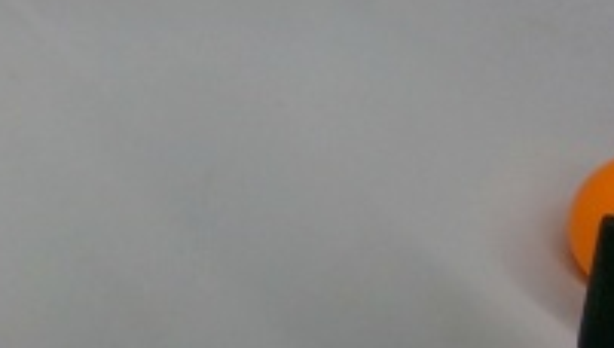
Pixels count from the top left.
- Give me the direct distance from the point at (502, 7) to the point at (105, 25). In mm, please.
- My estimate is 149 mm.
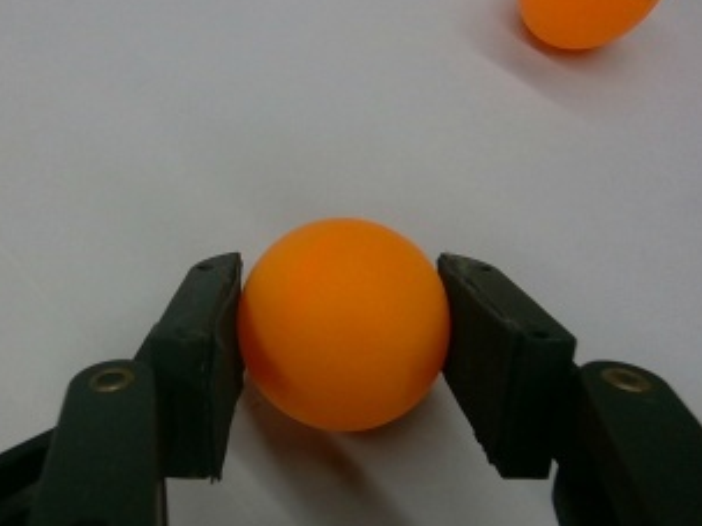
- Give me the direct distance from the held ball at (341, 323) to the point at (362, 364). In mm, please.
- My estimate is 7 mm.
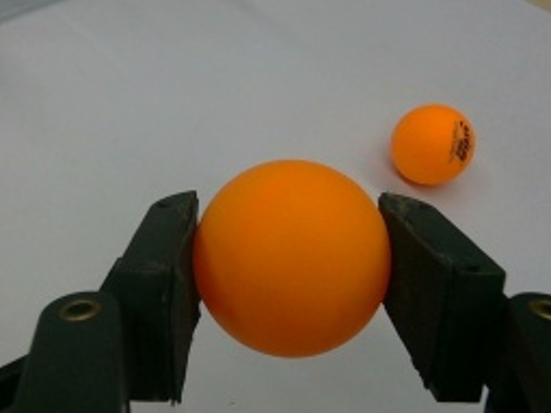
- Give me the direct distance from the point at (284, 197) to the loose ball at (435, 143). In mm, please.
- My estimate is 166 mm.
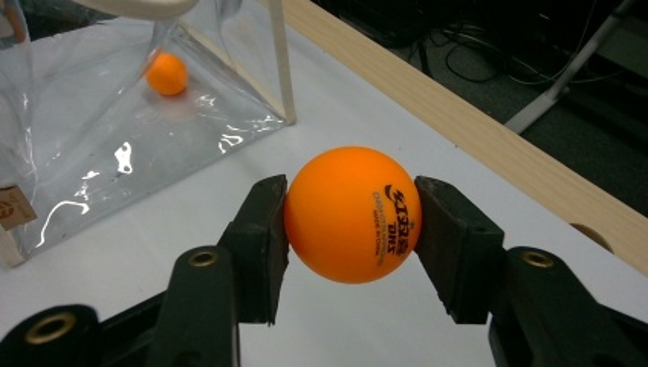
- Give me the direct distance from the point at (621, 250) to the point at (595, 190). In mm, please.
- My estimate is 68 mm.
